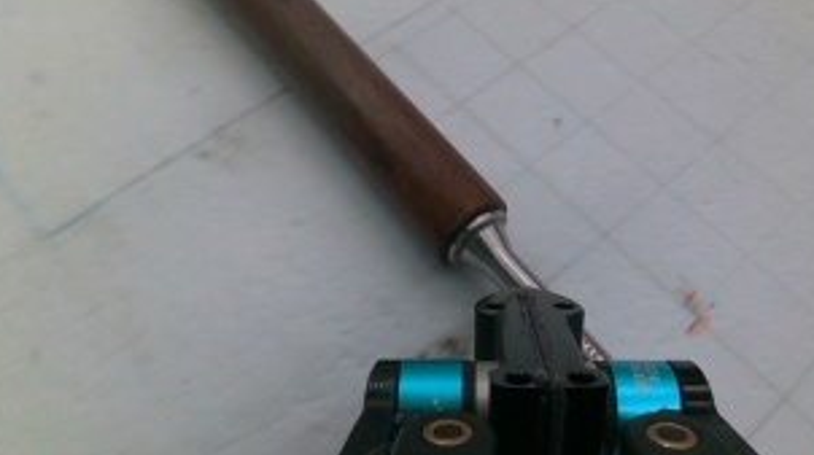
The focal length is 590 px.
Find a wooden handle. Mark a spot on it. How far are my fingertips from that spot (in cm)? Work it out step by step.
Where the fingertips would meet: at (516, 351), depth ~ 11.4 cm
Wooden handle: at (440, 189), depth ~ 10.6 cm
Ahead = object depth - fingertip depth = 10.6 - 11.4 = -0.8 cm
Right of the fingertips ~ -1.4 cm
Down from the fingertips ~ -3.0 cm
Straight-line distance = sqrt(ahead**2 + right**2 + down**2) = sqrt((-0.8)**2 + (-1.4)**2 + (-3.0)**2) = 3.4 cm
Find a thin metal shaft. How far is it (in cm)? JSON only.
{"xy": [481, 249], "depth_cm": 10.8}
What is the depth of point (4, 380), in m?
0.110
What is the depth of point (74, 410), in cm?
10.8
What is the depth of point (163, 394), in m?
0.109
